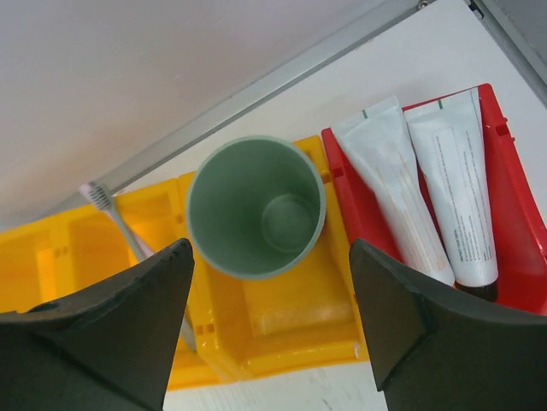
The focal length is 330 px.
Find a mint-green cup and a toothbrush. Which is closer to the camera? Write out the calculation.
Mint-green cup: pixel (257, 205), depth ~ 30.0 cm
Toothbrush: pixel (96, 193), depth ~ 26.5 cm
Compare the depths: 26.5 < 30.0
Closer to the camera: toothbrush
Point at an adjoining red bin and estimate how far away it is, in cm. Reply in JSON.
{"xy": [519, 227], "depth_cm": 22.0}
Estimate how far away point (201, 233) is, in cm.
20.9
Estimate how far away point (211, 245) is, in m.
0.212
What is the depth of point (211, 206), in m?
0.226
